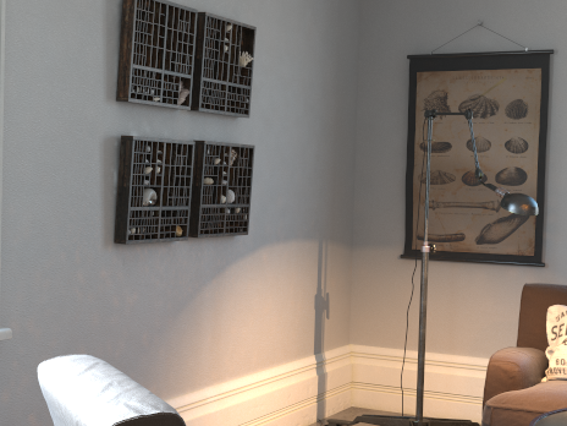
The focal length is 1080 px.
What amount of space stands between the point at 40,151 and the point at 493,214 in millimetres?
2994

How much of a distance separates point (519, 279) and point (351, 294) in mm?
970

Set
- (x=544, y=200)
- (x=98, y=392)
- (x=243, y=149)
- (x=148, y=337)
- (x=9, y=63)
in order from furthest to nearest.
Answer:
1. (x=544, y=200)
2. (x=243, y=149)
3. (x=148, y=337)
4. (x=9, y=63)
5. (x=98, y=392)

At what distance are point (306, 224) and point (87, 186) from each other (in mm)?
1978

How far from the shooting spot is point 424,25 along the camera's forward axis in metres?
6.14

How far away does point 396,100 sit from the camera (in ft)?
20.4

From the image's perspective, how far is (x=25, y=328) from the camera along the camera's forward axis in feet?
12.0

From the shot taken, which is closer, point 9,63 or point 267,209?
point 9,63

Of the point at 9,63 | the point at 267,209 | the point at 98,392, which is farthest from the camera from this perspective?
the point at 267,209

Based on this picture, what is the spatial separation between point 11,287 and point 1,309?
0.28 feet

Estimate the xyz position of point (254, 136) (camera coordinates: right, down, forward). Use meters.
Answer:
(-0.14, -0.36, 5.17)

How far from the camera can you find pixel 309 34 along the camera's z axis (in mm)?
5690

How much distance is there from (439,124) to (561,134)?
2.12 feet

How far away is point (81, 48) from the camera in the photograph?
12.8 feet

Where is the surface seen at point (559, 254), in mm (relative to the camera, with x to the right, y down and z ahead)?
(1441, 217, 5844)

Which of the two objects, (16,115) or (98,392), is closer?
(98,392)

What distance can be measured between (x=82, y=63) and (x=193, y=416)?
65.3 inches

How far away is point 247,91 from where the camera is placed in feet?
16.3

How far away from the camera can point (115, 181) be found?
162 inches

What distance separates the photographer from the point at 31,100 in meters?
3.65

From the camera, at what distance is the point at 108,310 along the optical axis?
411cm

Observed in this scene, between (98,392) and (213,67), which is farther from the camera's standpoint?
(213,67)

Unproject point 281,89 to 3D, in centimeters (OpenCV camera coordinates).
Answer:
(-1, -61, 541)
